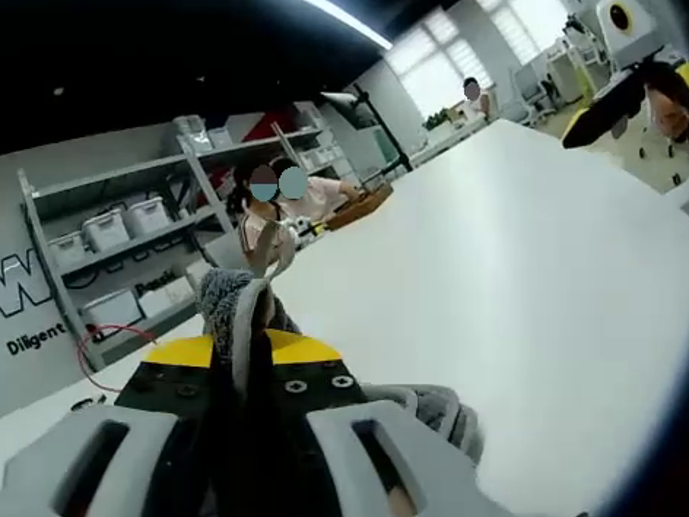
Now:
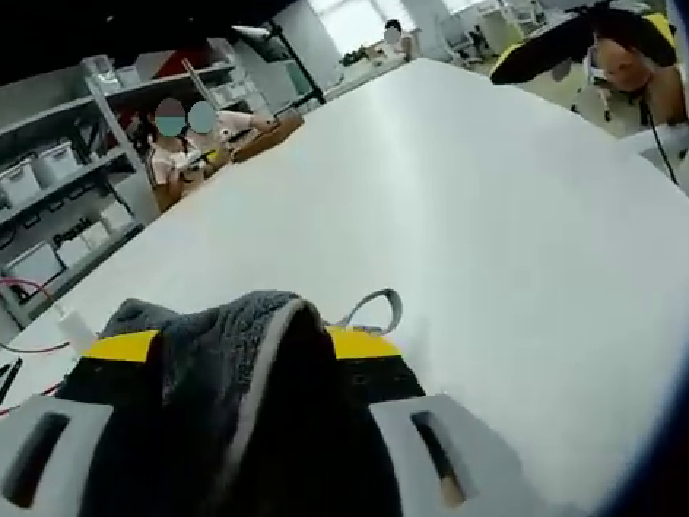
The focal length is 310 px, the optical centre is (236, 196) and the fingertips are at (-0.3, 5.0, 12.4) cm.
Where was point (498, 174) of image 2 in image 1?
[568, 245]
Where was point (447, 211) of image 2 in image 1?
[525, 283]
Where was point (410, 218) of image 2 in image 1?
[495, 292]
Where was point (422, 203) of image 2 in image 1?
[506, 277]
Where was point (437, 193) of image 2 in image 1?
[518, 267]
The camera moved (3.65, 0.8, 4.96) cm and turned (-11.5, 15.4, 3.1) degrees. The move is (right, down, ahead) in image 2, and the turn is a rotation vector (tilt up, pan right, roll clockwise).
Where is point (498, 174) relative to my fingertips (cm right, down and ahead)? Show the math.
Same point in image 1: (568, 245)
Lens distortion: too large to triangulate
Estimated depth ≈ 20.3 cm
Right of the camera ≈ 23.5 cm
Down from the camera ≈ -2.0 cm
From the fingertips = (right, down, depth) - fingertips = (23.5, -2.0, 20.3) - (-0.3, 5.0, 12.4) = (23.8, -7.0, 7.9) cm
Between the fingers? no
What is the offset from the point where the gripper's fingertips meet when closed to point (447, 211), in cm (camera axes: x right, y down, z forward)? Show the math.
Same point in image 1: (525, 283)
Lens distortion: too large to triangulate
Estimated depth ≈ 21.5 cm
Right of the camera ≈ 17.6 cm
Down from the camera ≈ 1.2 cm
From the fingertips = (right, down, depth) - fingertips = (17.6, 1.2, 21.5) - (-0.3, 5.0, 12.4) = (17.9, -3.8, 9.1) cm
Between the fingers? no
